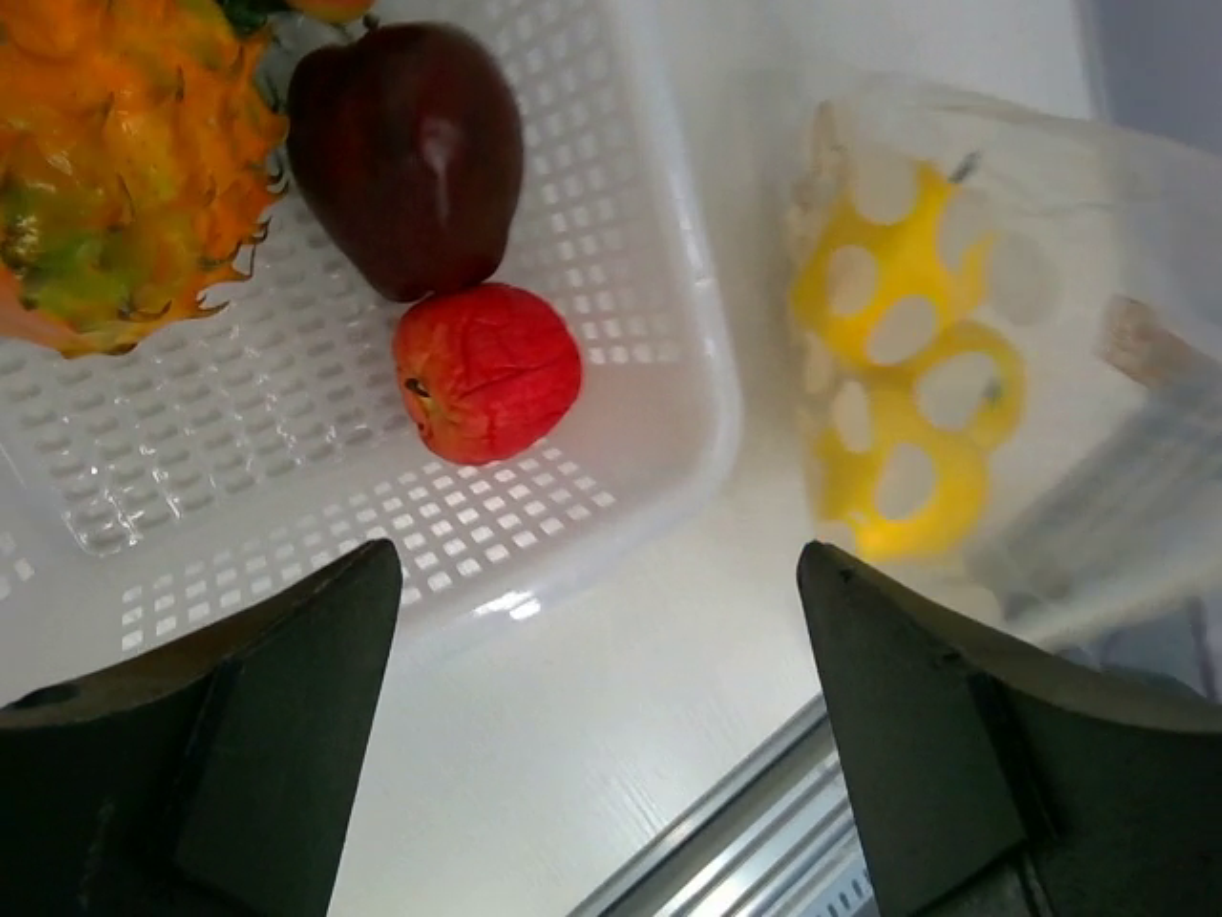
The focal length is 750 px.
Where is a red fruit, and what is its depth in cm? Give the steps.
Location: (487, 373)
Endpoints: (403, 398), (578, 347)
Size in the image = sqrt((578 - 403)^2 + (398 - 347)^2) = 182 px
Physical size: about 6.6 cm
Distance from the camera = focal length * physical size / size in the image = 750 * 6.6 / 182 = 27.2 cm
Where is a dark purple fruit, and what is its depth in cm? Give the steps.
Location: (405, 153)
Endpoints: (305, 196), (522, 124)
Size in the image = sqrt((522 - 305)^2 + (196 - 124)^2) = 229 px
Physical size: about 7.4 cm
Distance from the camera = focal length * physical size / size in the image = 750 * 7.4 / 229 = 24.2 cm
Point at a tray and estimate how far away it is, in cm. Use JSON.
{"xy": [631, 459], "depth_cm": 27.1}
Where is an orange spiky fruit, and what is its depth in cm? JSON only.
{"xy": [115, 172], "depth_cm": 16.9}
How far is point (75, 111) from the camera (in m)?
0.161
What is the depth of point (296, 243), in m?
0.279
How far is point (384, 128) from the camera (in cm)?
22.2
